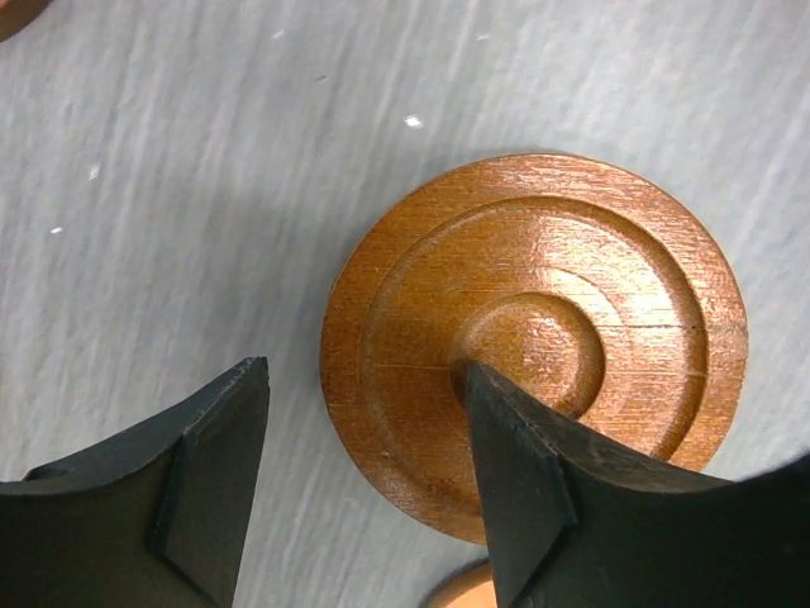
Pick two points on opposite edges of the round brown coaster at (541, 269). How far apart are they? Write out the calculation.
Real span ≈ 10.7 cm
Opposite edges: (328, 404), (728, 267)
Span in pixels = √((728 − 328)² + (404 − 267)²) = 423 px
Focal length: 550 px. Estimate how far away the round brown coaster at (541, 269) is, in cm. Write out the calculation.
Distance = focal length × real span / span in pixels = 550 × 10.7 / 423 = 13.9 cm
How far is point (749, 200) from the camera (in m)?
0.14
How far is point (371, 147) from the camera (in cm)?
14.5
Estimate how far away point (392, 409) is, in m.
0.15
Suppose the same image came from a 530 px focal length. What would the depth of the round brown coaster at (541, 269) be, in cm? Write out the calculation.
Distance = focal length × real span / span in pixels = 530 × 10.7 / 423 = 13.4 cm
